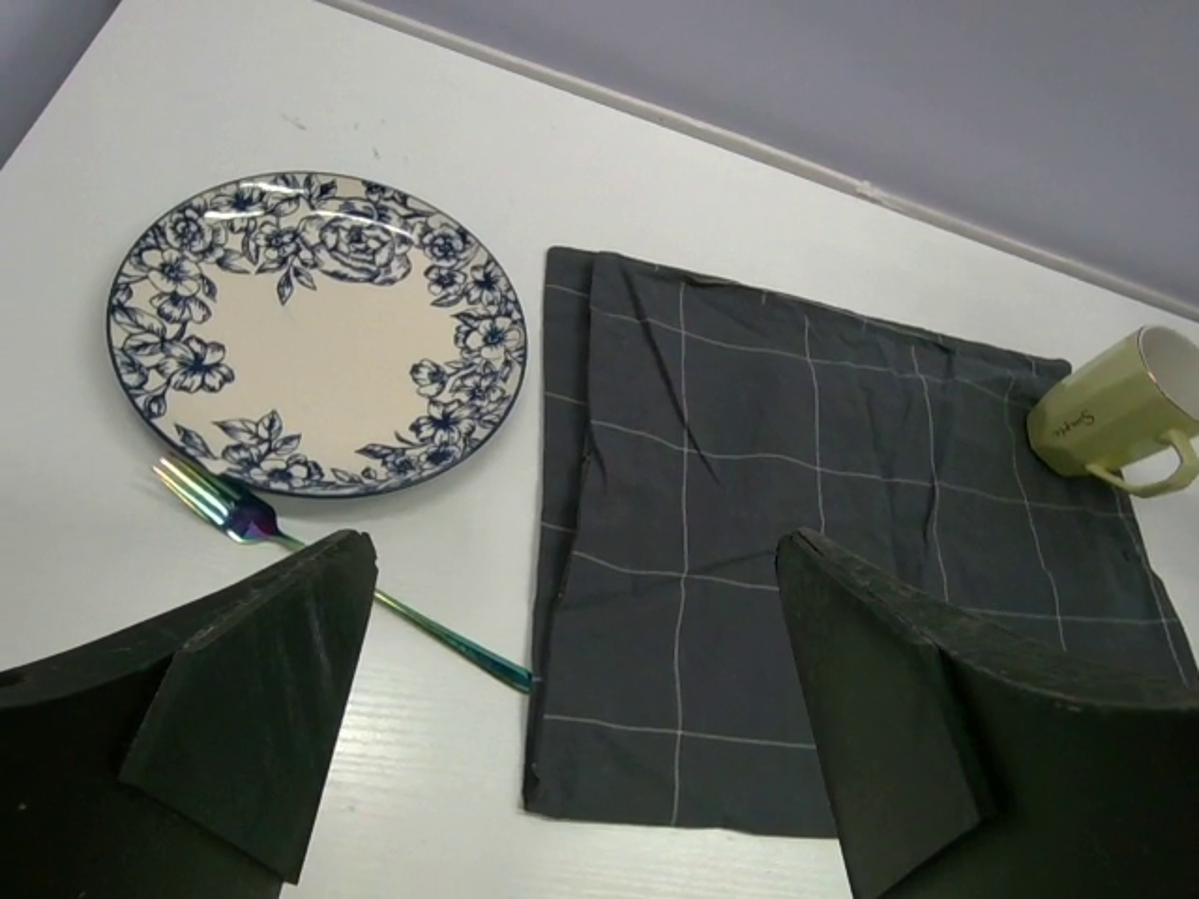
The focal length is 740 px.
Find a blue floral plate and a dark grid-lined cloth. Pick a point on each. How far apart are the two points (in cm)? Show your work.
Blue floral plate: pixel (319, 336), depth ≈ 41.0 cm
Dark grid-lined cloth: pixel (725, 416), depth ≈ 48.1 cm
Gap in the image plane ≈ 24.3 cm
Depth gap = 48.1 − 41.0 = 7.1 cm
Total distance = √(gap in the image plane² + depth gap²) = √(24.3² + 7.1²) = 25.3 cm
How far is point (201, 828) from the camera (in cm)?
8.6
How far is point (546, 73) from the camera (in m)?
0.601
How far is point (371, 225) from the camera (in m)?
0.452
